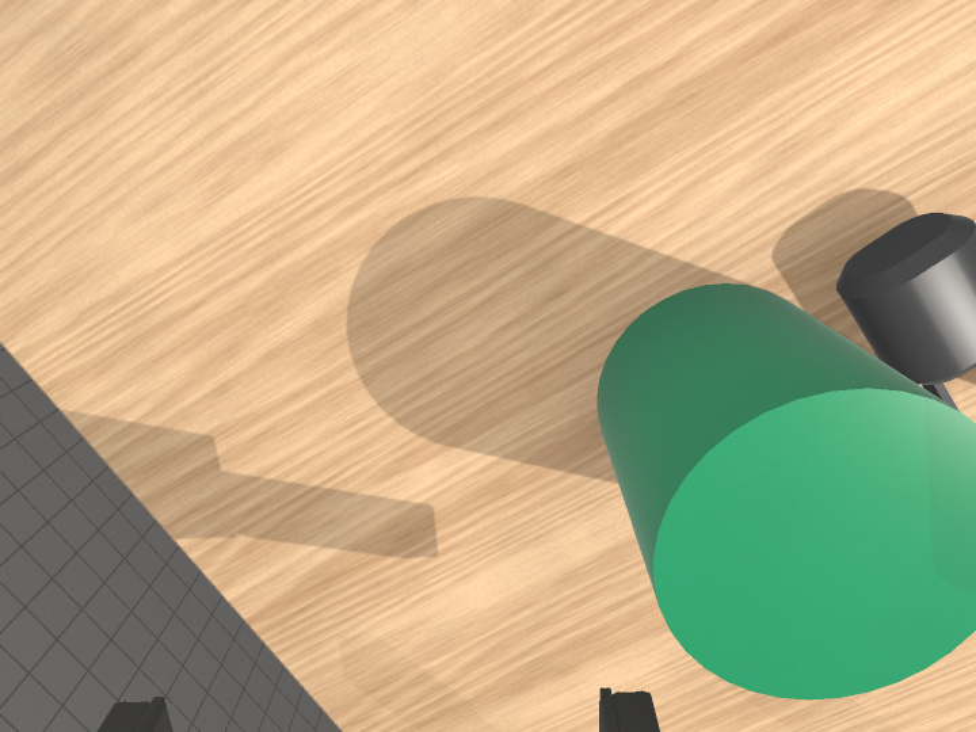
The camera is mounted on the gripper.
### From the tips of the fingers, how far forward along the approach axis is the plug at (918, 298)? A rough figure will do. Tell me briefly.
Something like 3 cm.

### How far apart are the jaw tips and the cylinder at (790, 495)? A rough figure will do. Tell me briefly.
8 cm, roughly.

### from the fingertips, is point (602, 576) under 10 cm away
Yes

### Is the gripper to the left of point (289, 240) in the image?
No

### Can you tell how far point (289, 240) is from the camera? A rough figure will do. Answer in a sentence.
Point (289, 240) sits about 13 cm away.

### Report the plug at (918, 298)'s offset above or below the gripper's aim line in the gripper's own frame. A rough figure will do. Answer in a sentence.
Nudge it 7 cm up.

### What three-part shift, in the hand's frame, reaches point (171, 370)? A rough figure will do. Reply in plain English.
About 5 cm to the left, 5 cm up and 4 cm forward.

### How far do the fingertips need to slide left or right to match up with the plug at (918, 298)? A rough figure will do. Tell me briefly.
Maybe 9 cm to the right.

